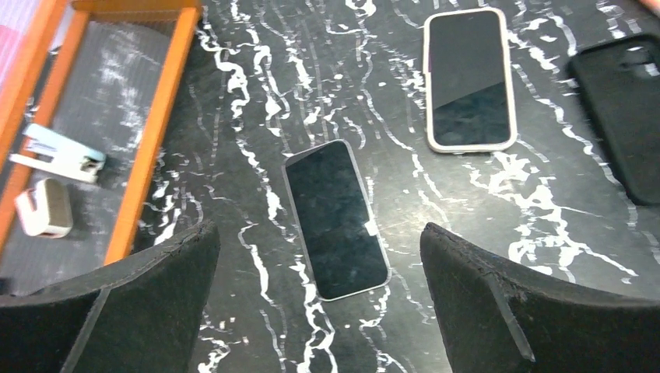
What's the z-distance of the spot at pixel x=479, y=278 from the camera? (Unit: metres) 0.09 metres
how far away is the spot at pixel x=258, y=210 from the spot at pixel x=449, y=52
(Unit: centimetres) 25 centimetres
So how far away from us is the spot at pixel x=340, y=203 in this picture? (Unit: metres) 0.33 metres
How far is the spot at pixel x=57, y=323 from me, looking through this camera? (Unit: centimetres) 6 centimetres
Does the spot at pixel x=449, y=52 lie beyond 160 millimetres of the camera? yes
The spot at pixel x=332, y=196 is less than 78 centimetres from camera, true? yes
